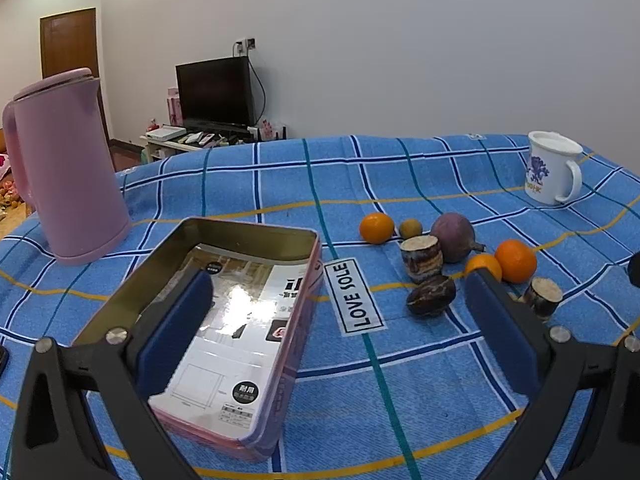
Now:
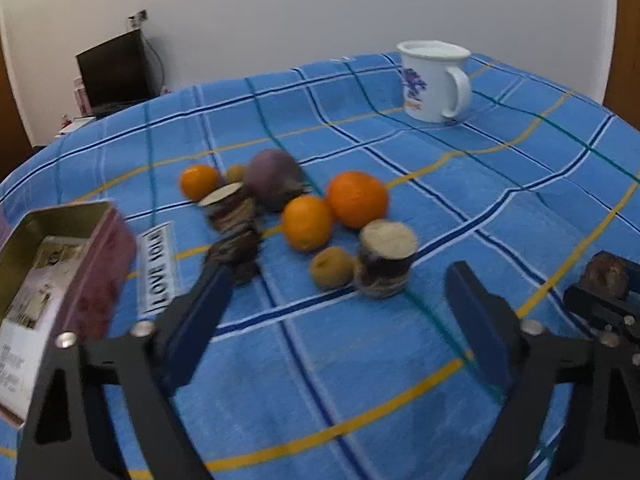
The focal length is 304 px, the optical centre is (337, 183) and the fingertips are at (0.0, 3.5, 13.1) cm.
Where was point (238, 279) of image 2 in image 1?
[432, 311]
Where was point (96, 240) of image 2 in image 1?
[311, 264]
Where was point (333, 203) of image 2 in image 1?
[502, 261]
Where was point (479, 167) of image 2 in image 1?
[586, 245]
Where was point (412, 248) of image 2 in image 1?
[560, 297]
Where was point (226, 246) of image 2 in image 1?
[439, 285]
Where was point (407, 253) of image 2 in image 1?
[558, 299]
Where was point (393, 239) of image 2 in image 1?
[549, 290]
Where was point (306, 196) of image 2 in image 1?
[482, 254]
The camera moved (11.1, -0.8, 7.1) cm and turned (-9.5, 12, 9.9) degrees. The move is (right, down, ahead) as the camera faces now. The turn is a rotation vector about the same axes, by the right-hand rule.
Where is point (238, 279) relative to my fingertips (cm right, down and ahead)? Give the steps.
Match in image 1: (432, 311)
Lens distortion: too large to triangulate
Depth by eye ~ 18.4 cm
Right of the camera ~ -6.5 cm
Down from the camera ~ 6.2 cm
Offset = (right, down, depth) - fingertips = (-6.5, 6.2, 18.4) - (0.0, 3.5, 13.1) = (-6.5, 2.7, 5.3) cm
Is that point where the fingertips would close? no
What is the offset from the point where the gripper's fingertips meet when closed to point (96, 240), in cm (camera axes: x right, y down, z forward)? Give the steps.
Match in image 1: (311, 264)
Lens distortion: too large to triangulate
Depth by eye ~ 16.5 cm
Right of the camera ~ -17.4 cm
Down from the camera ~ 4.1 cm
Offset = (right, down, depth) - fingertips = (-17.4, 4.1, 16.5) - (0.0, 3.5, 13.1) = (-17.4, 0.6, 3.4) cm
Is that point where the fingertips would close? no
